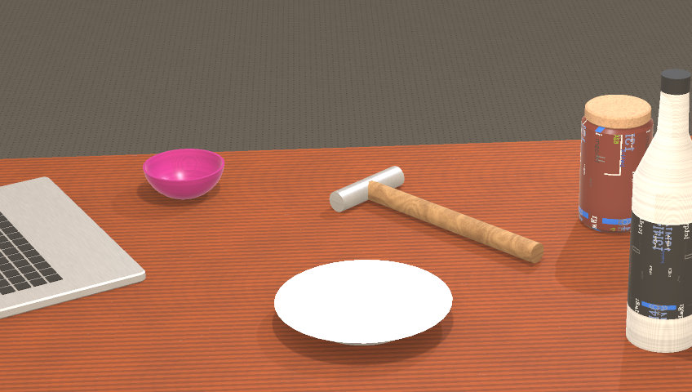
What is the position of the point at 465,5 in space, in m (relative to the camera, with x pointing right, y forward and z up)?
(0.362, 5.298, 0.577)

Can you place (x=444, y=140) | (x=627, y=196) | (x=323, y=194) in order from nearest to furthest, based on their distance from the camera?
(x=627, y=196)
(x=323, y=194)
(x=444, y=140)

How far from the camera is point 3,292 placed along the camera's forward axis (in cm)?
199.4

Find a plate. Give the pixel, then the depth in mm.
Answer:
[363,301], 1972 mm

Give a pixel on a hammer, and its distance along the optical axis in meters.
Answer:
(432, 213), 2.144 meters

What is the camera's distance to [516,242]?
2059mm

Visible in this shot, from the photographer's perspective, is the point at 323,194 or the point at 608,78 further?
the point at 608,78

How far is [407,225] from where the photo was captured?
2.160m

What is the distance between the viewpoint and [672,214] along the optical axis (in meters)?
1.791

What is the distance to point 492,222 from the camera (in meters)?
2.163

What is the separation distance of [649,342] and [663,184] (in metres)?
0.184

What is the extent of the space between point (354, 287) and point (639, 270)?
0.340 meters

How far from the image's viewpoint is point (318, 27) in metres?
5.144

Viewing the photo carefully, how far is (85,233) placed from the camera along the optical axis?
2.136 metres

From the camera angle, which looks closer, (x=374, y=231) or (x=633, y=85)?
(x=374, y=231)

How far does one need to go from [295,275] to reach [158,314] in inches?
6.33

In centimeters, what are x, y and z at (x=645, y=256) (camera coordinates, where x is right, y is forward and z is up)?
(31.3, 182.2, -6.3)

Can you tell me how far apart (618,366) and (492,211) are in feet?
1.331

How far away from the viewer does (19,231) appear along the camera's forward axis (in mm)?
2145
